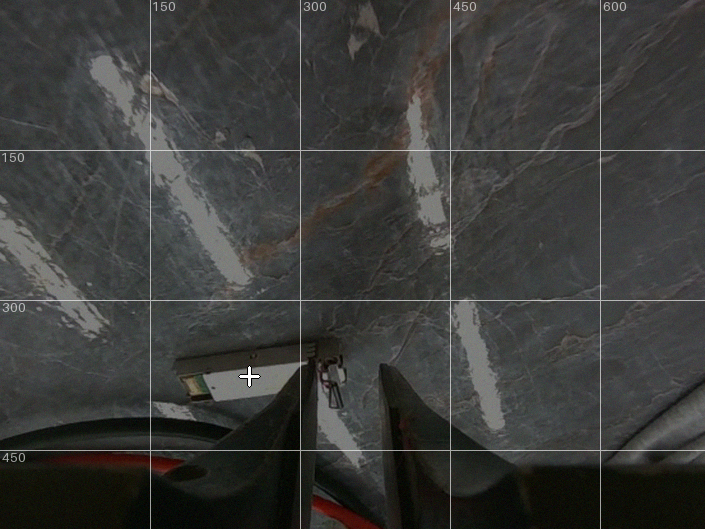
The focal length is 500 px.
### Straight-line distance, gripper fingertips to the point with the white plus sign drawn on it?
Estimated at 3.5 centimetres.

